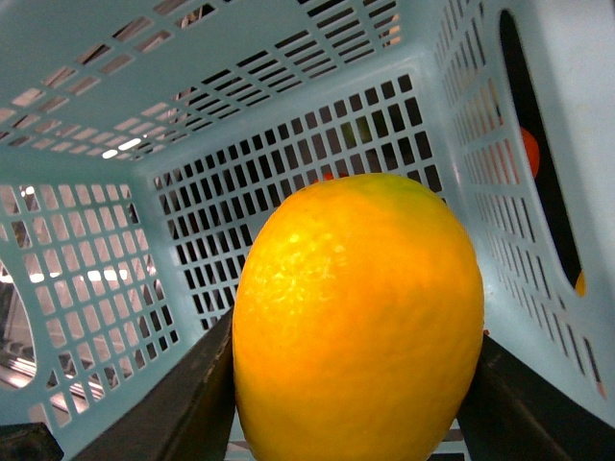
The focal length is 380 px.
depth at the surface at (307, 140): 34 cm
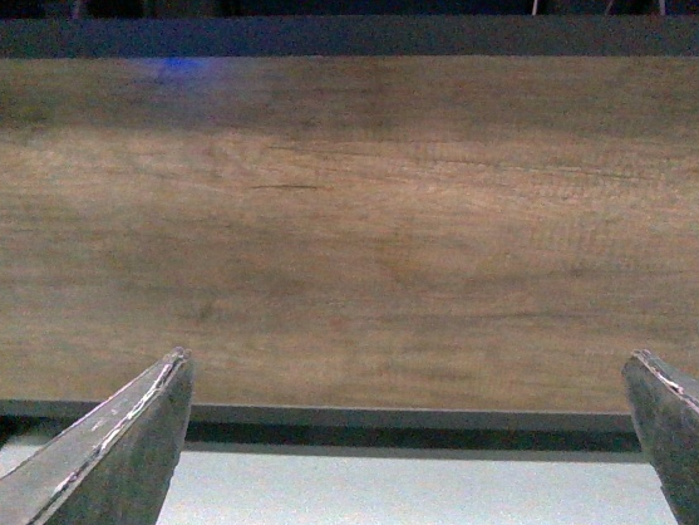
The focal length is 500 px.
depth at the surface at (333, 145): 43 cm
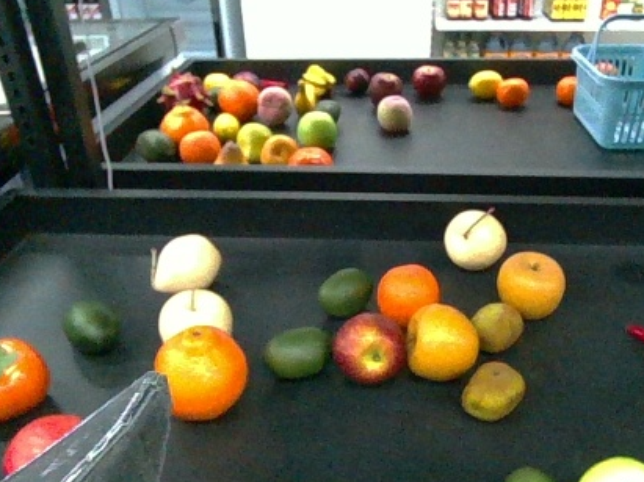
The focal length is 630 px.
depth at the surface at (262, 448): 64 cm
